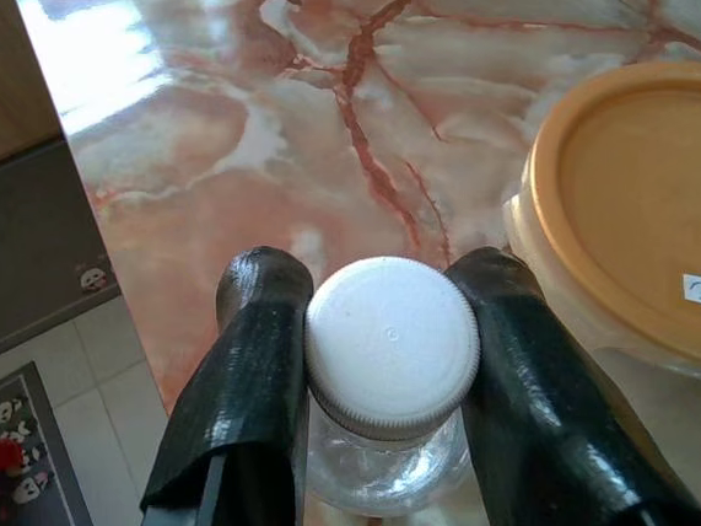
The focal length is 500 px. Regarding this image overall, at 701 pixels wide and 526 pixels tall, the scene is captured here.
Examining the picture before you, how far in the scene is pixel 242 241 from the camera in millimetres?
234

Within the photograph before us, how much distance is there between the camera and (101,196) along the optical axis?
24.7 centimetres

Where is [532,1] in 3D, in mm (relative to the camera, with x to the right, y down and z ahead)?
(113, -162, 303)

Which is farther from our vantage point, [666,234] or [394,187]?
[394,187]

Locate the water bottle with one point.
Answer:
(392, 345)

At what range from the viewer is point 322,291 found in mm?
82

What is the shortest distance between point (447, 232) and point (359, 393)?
0.169 m

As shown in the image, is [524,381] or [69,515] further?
[69,515]

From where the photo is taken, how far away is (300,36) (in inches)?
11.49

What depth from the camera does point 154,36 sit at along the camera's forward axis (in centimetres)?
29.5

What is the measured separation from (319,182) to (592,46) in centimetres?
18.3

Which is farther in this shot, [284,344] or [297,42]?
[297,42]

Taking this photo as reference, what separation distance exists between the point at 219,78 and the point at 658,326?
24.5 centimetres

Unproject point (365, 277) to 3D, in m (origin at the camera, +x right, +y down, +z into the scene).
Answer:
(0.002, 0.002, 0.083)

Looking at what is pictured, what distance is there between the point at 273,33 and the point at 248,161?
0.094 m

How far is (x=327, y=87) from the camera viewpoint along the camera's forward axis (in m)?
0.274

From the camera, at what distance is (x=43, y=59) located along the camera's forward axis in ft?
0.950

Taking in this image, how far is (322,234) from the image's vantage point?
235mm
